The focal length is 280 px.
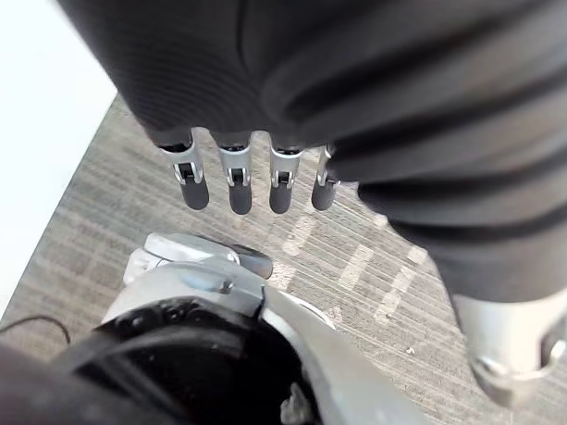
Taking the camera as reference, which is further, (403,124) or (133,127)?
(133,127)

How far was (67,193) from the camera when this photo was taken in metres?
0.626

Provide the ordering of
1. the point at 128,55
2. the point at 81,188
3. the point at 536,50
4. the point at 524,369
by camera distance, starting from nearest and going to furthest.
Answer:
the point at 536,50 < the point at 128,55 < the point at 524,369 < the point at 81,188

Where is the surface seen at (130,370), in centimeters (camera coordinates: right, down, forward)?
(-5.3, 5.5, 9.9)

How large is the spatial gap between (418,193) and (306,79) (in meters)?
0.041

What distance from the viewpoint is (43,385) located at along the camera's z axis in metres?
0.073

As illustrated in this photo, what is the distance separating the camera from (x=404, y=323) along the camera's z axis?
699 millimetres

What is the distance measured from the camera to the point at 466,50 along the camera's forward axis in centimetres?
5.0

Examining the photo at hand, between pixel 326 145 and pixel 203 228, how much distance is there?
23.75 inches

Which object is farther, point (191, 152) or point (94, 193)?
point (94, 193)

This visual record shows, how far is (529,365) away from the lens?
0.348ft

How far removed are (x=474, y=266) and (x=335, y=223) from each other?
0.627 metres

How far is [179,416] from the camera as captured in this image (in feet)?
0.304

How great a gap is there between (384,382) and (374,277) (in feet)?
2.113

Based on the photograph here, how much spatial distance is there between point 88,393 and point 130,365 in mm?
21

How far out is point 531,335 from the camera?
97mm

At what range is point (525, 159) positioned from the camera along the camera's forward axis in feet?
0.201

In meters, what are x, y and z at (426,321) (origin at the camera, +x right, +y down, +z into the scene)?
(0.362, 0.276, 0.706)

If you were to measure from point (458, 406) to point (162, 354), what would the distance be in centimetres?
88.0

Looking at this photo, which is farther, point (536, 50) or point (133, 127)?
point (133, 127)

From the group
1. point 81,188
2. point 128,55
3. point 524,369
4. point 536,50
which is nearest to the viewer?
point 536,50

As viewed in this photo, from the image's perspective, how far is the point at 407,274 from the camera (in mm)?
712

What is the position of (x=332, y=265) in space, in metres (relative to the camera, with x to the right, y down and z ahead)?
(0.120, 0.130, 0.693)
